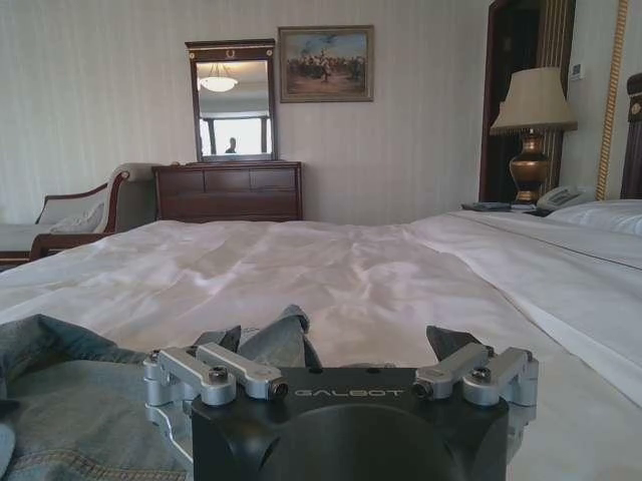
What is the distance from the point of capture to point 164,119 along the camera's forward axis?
3.410 meters

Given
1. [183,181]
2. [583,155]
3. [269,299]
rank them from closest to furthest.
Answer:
[269,299]
[583,155]
[183,181]

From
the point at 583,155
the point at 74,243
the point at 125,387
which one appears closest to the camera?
the point at 125,387

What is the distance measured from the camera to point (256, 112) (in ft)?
11.042

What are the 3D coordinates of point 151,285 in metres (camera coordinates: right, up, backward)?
(-0.317, -0.081, -0.757)

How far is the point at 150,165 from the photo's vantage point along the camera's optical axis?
9.964 ft

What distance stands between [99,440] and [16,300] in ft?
1.559

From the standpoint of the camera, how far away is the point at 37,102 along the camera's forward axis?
339.0cm

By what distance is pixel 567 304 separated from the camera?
20.31 inches

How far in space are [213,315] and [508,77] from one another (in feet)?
11.171

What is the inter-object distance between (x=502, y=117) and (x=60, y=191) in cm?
362.5

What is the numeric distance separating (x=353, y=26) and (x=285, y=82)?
28.64 inches

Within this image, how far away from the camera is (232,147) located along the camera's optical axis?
342.5 centimetres

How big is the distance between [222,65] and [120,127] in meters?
1.051

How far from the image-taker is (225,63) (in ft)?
10.790

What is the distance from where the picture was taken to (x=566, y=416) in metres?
0.340

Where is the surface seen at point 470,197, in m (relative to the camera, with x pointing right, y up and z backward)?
(1.379, 0.404, -3.487)

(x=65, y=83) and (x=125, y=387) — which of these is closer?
(x=125, y=387)

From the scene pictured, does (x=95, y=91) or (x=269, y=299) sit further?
(x=95, y=91)

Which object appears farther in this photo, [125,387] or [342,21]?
[342,21]

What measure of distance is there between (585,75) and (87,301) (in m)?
2.484

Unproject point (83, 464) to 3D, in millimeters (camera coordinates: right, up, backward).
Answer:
(-180, -172, -301)

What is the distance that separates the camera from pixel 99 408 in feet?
1.231
